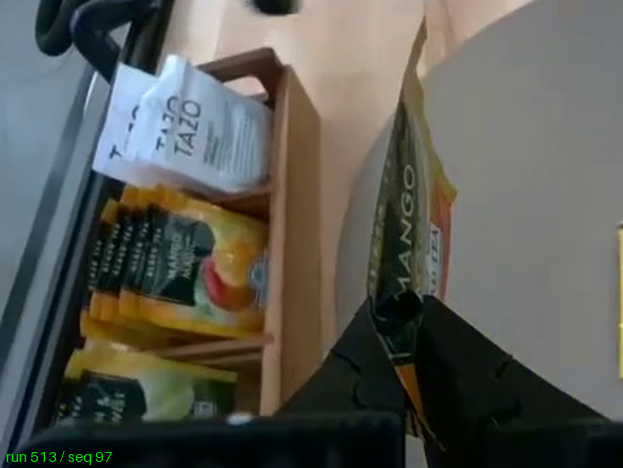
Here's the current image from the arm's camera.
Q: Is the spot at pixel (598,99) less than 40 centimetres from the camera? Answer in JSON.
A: {"result": true}
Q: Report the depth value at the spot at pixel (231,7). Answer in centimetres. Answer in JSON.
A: {"result_cm": 42.1}
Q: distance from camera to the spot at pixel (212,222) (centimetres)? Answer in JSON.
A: {"result_cm": 25.7}
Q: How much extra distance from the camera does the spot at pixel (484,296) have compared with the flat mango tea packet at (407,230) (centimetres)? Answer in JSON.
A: {"result_cm": 15.0}
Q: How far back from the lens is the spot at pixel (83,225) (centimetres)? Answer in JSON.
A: {"result_cm": 34.2}
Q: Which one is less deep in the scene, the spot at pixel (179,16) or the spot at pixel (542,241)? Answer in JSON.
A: {"result": "spot at pixel (542,241)"}
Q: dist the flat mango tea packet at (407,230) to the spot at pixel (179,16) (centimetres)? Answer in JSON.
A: {"result_cm": 41.7}
